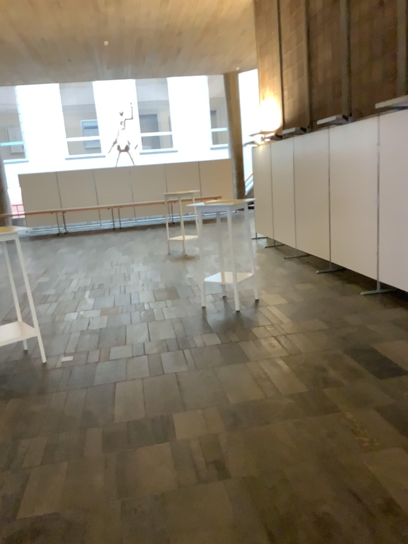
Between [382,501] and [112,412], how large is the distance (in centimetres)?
171

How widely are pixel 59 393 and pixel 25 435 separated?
55 centimetres

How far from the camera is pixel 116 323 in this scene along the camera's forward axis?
477cm

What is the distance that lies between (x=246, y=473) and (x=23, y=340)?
8.20 feet

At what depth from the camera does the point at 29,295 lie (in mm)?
4145

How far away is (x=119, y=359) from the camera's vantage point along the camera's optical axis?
3850 millimetres

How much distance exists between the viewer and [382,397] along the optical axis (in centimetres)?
287

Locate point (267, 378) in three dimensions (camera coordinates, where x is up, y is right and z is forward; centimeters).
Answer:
(-79, 46, 327)

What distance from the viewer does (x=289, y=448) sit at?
2.44 m

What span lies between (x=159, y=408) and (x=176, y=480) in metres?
0.75

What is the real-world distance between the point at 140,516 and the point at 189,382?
1318mm

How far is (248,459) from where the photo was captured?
93.8 inches

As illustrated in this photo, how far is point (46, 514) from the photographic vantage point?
6.94ft

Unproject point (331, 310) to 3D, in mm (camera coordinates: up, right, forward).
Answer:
(-406, 1292, 4582)

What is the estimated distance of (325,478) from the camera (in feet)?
7.18

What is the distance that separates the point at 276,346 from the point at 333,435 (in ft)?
4.43

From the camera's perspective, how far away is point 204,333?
4.30 meters

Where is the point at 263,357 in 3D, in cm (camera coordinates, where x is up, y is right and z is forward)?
(-70, 48, 365)
